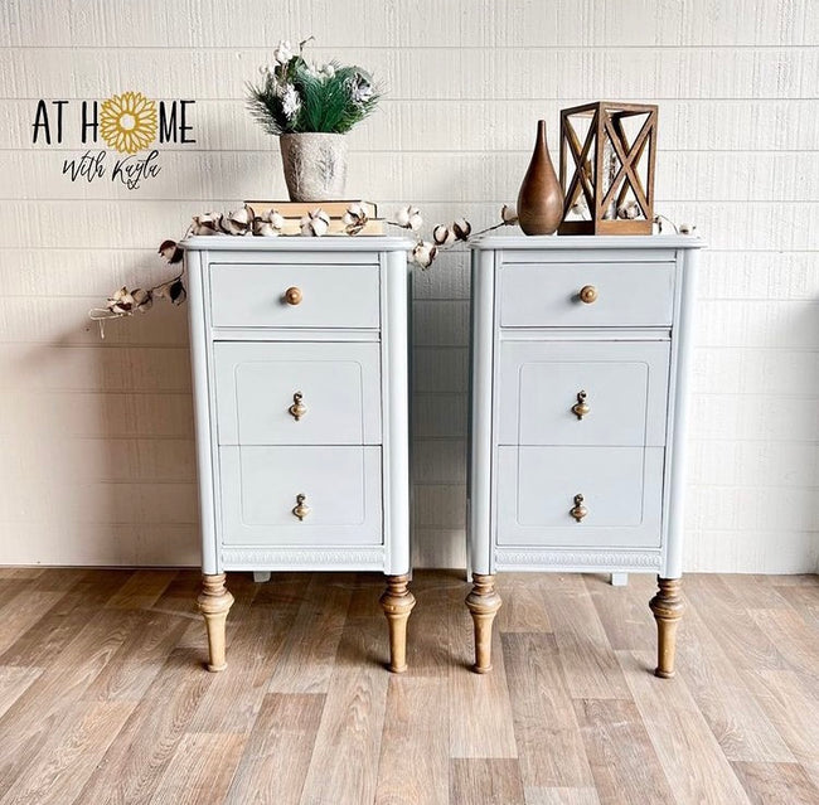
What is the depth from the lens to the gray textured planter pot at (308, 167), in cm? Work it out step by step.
Opposite edges: (312, 133), (312, 202)
True size across the view ≈ 14.2 cm
Apparent size = 202 − 133 = 69 px
Focal length ≈ 840 px
Depth = focal length × true size / apparent size = 840 × 14.2 / 69 = 172.9 cm
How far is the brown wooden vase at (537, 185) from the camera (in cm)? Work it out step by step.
Opposite edges: (540, 120), (540, 236)
True size across the view ≈ 22.4 cm
Apparent size = 236 − 120 = 116 px
Depth = focal length × true size / apparent size = 840 × 22.4 / 116 = 162.2 cm
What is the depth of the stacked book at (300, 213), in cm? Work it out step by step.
Opposite edges: (247, 206), (377, 208)
True size across the view ≈ 25.7 cm
Apparent size = √((377 − 247)² + (208 − 206)²) = 130 px
Depth = focal length × true size / apparent size = 840 × 25.7 / 130 = 166.1 cm
